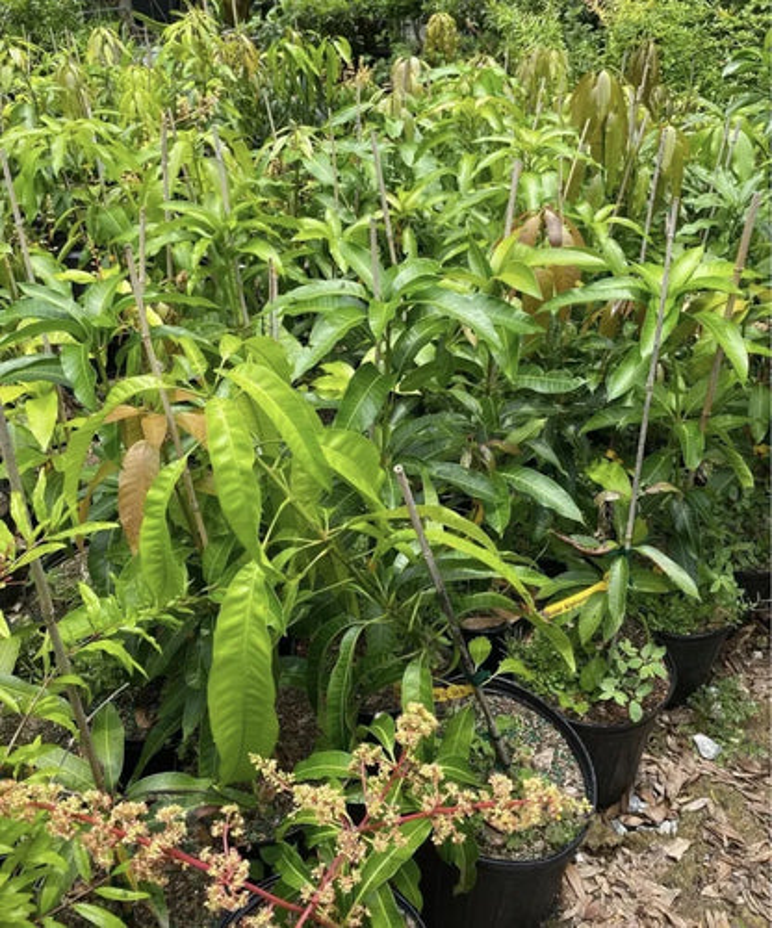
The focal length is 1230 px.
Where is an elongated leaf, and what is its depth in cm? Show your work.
Pixel: (244, 674)
Edge pixels: (238, 780), (253, 563)
Apparent size = sqrt((253 - 238)^2 + (780 - 563)^2) = 218 px
Real size: about 24.6 cm
Distance from the camera = focal length * real size / apparent size = 1230 * 24.6 / 218 = 138.8 cm
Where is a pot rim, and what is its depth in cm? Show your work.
Pixel: (574, 750)
Edge pixels: (533, 693), (559, 858)
Apparent size = sqrt((559 - 533)^2 + (858 - 693)^2) = 167 px
Real size: about 25.6 cm
Distance from the camera = focal length * real size / apparent size = 1230 * 25.6 / 167 = 188.6 cm
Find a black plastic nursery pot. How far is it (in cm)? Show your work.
Pixel: (618, 748)
Edge pixels: (598, 808), (670, 661)
Apparent size = sqrt((670 - 598)^2 + (808 - 661)^2) = 164 px
Real size: about 26.5 cm
Distance from the camera = focal length * real size / apparent size = 1230 * 26.5 / 164 = 198.8 cm
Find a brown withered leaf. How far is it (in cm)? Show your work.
Pixel: (136, 487)
Edge pixels: (132, 552), (143, 440)
Apparent size = sqrt((143 - 132)^2 + (552 - 440)^2) = 113 px
Real size: about 13.2 cm
Distance from the camera = focal length * real size / apparent size = 1230 * 13.2 / 113 = 143.7 cm
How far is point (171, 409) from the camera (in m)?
1.51
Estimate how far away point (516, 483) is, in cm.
186.2
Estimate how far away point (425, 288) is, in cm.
163.1
